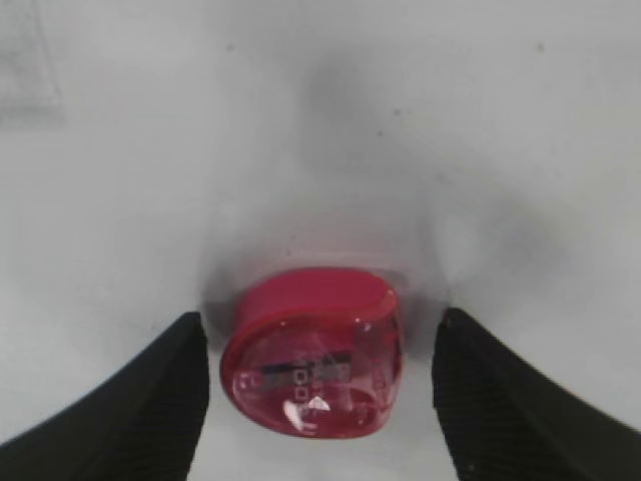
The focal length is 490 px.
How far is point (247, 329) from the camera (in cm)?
10.4
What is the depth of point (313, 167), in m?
0.107
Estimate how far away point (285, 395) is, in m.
0.110
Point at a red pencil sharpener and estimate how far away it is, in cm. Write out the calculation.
Location: (312, 361)
Opposite edges: (226, 349), (401, 355)
Span in the image = sqrt((401 - 226)^2 + (355 - 349)^2) = 175 px
True span: about 3.9 cm
Depth = focal length * true span / span in the image = 490 * 3.9 / 175 = 10.9 cm
